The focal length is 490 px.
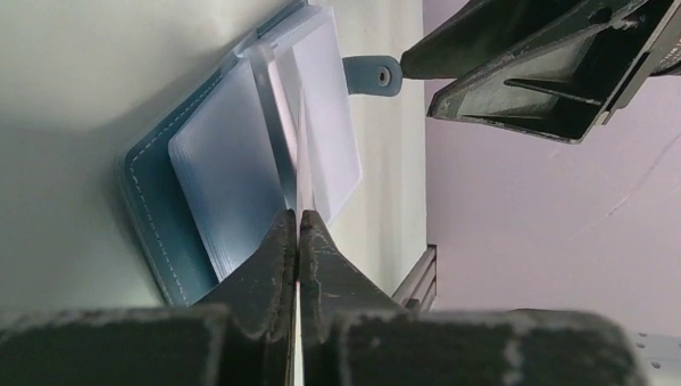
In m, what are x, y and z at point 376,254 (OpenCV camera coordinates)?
(0.028, 0.048, 0.395)

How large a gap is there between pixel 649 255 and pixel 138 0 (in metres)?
0.714

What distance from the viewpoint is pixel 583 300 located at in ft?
2.271

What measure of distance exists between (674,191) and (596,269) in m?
0.136

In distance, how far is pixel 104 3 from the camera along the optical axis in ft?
0.378

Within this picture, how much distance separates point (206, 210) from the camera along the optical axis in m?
0.137

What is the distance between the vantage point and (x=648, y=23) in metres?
0.217

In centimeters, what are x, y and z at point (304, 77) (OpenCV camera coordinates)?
(-1.6, -4.8, 20.2)

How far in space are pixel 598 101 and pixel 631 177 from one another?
491mm

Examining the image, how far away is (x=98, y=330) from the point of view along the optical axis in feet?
0.105

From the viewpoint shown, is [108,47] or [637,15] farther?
[637,15]

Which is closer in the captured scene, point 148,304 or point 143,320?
point 143,320

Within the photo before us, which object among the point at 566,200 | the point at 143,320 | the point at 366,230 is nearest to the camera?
the point at 143,320

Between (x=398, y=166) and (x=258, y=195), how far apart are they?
32.4cm

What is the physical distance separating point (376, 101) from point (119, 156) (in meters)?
0.292

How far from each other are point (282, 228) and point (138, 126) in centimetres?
4.8

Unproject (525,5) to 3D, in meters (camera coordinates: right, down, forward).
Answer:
(0.097, -0.099, 0.259)

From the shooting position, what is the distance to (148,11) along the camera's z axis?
0.131 m

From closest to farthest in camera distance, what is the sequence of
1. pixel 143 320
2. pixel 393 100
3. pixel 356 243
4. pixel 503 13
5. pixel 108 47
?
pixel 143 320 < pixel 108 47 < pixel 503 13 < pixel 356 243 < pixel 393 100

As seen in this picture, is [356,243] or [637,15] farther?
[356,243]

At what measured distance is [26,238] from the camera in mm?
97

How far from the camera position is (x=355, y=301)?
8.2 centimetres

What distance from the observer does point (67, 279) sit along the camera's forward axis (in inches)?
4.23
